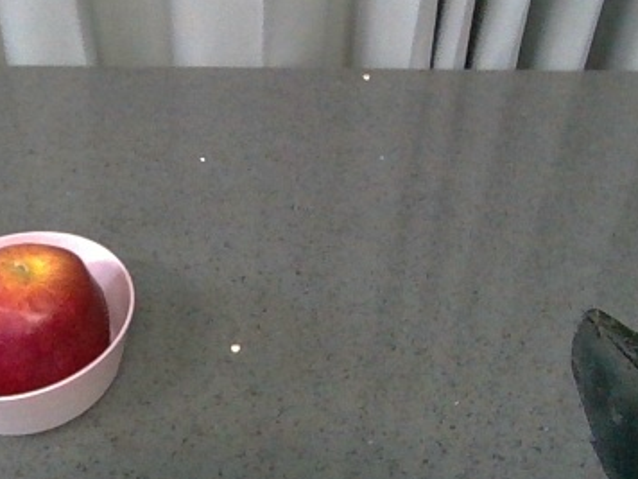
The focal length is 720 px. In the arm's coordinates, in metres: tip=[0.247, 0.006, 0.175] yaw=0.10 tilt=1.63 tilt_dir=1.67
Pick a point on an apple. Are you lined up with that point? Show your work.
Apple: at (36, 304)
Spot straight below the gripper: below the picture
Gap right in the picture ≈ -0.100 m
Gap up in the picture ≈ 0.197 m
Picture right, in the arm's axes = (cos(yaw), sin(yaw)) = (cos(0.10), sin(0.10)) = (0.995, 0.100)
Picture up, in the arm's axes = (-sin(yaw), cos(yaw)) = (-0.100, 0.995)
Move = gap right × picture right + gap up × picture up = -0.100 × (0.995, 0.100) + 0.197 × (-0.100, 0.995) = (-0.119, 0.186) m
New position = tip + move = (0.247, 0.006) + (-0.119, 0.186) = (0.128, 0.192) m
Distance to move = √((-0.119)² + 0.186²) = 0.221 m
Lined up (within 0.02 m)? 0.221 ≥ 0.02, so no
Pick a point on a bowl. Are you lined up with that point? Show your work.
Bowl: at (36, 411)
Spot straight below the gripper: below the picture
Gap right in the picture ≈ -0.103 m
Gap up in the picture ≈ 0.176 m
Picture right, in the arm's axes = (cos(yaw), sin(yaw)) = (cos(0.10), sin(0.10)) = (0.995, 0.100)
Picture up, in the arm's axes = (-sin(yaw), cos(yaw)) = (-0.100, 0.995)
Move = gap right × picture right + gap up × picture up = -0.103 × (0.995, 0.100) + 0.176 × (-0.100, 0.995) = (-0.120, 0.165) m
New position = tip + move = (0.247, 0.006) + (-0.120, 0.165) = (0.127, 0.171) m
Distance to move = √((-0.120)² + 0.165²) = 0.204 m
Lined up (within 0.02 m)? 0.204 ≥ 0.02, so no
